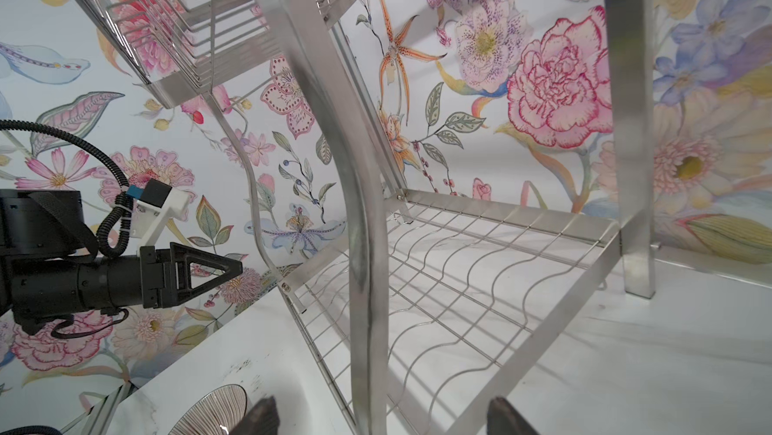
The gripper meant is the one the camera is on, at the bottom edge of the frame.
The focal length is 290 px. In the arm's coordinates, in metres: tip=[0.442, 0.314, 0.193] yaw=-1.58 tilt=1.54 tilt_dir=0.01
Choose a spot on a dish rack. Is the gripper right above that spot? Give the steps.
Dish rack: pixel (434, 301)
Where the gripper would land: below the image
Error right in the image ≈ 0.008 m
Error up in the image ≈ 0.247 m
Image right, in the arm's axes = (cos(yaw), sin(yaw)) = (cos(-1.58), sin(-1.58)) = (-0.009, -1.000)
Image up, in the arm's axes = (-sin(yaw), cos(yaw)) = (1.000, -0.009)
Move = error right · image right + error up · image up = 0.008 · (-0.009, -1.000) + 0.247 · (1.000, -0.009) = (0.247, -0.010) m
Target = tip + move = (0.442, 0.314) + (0.247, -0.010) = (0.689, 0.304) m
Distance to move = √(0.247² + (-0.010)²) = 0.247 m
Lined up (within 0.02 m)? 0.247 ≥ 0.02, so no
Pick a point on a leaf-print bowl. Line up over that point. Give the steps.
Leaf-print bowl: pixel (199, 430)
Where the gripper would land: below the image
Error right in the image ≈ -0.295 m
Error up in the image ≈ 0.147 m
Image right, in the arm's axes = (cos(yaw), sin(yaw)) = (cos(-1.58), sin(-1.58)) = (-0.009, -1.000)
Image up, in the arm's axes = (-sin(yaw), cos(yaw)) = (1.000, -0.009)
Move = error right · image right + error up · image up = -0.295 · (-0.009, -1.000) + 0.147 · (1.000, -0.009) = (0.150, 0.294) m
Target = tip + move = (0.442, 0.314) + (0.150, 0.294) = (0.592, 0.608) m
Distance to move = √(0.150² + 0.294²) = 0.330 m
Lined up already (within 0.02 m)? 0.330 ≥ 0.02, so no
